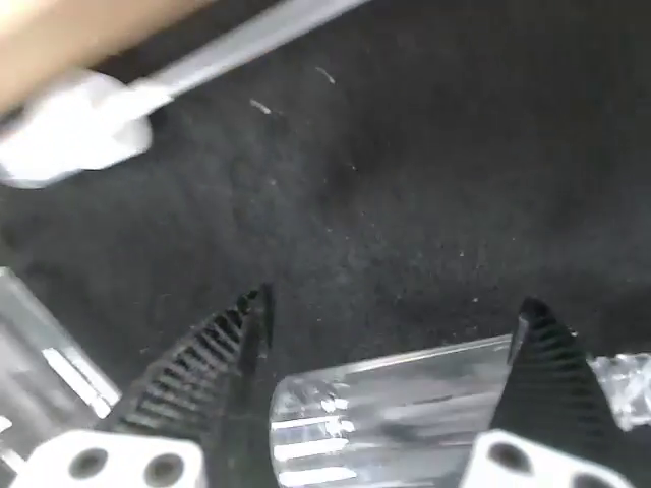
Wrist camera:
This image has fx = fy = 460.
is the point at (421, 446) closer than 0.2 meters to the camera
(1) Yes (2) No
(1)
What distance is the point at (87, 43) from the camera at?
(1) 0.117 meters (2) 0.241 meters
(1)
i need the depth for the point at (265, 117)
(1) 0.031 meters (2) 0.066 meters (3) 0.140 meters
(3)
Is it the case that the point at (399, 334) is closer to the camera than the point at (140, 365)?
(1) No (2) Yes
(2)
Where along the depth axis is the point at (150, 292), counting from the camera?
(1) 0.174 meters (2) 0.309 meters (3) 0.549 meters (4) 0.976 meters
(1)
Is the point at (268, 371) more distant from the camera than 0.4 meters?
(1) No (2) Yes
(1)
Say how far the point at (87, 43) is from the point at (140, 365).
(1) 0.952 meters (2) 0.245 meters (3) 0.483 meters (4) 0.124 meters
(4)
